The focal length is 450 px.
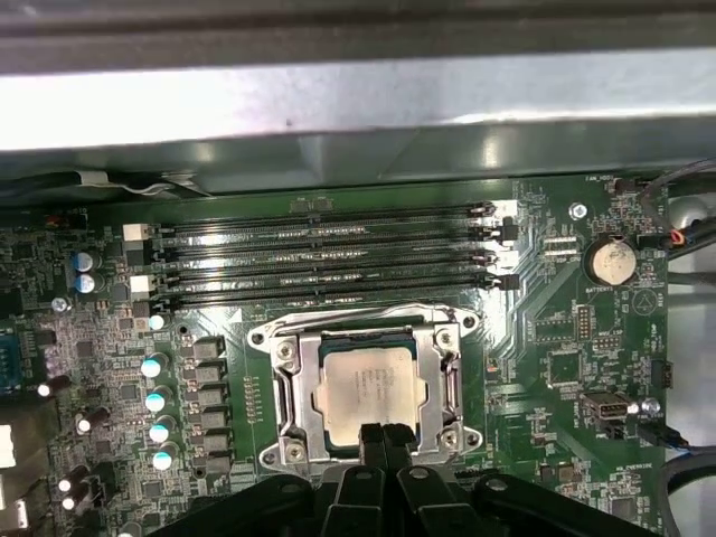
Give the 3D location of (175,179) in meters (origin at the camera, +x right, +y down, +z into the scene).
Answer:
(-0.067, -0.035, 0.165)

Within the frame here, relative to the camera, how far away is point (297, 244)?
0.191 meters

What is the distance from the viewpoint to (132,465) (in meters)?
0.197

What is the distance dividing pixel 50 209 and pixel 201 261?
0.066 meters

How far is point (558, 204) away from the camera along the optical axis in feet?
0.649

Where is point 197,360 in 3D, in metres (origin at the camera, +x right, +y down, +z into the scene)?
(-0.069, 0.038, 0.194)

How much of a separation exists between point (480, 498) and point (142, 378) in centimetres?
15.2

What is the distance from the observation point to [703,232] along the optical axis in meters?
0.212

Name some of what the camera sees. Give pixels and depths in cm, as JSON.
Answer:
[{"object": "cpu cover", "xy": [293, 386], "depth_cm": 19.3}]

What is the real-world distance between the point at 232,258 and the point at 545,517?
0.478ft

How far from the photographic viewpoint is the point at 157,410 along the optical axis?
18.7 cm

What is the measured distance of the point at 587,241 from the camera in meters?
0.200

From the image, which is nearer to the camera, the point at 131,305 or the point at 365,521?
the point at 365,521

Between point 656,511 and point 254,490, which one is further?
point 656,511

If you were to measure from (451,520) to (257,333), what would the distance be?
126mm

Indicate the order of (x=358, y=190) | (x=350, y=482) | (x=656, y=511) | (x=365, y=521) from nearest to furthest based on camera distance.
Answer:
(x=365, y=521), (x=350, y=482), (x=358, y=190), (x=656, y=511)

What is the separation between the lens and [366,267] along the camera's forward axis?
0.194 metres

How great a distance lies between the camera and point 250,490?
0.338 feet
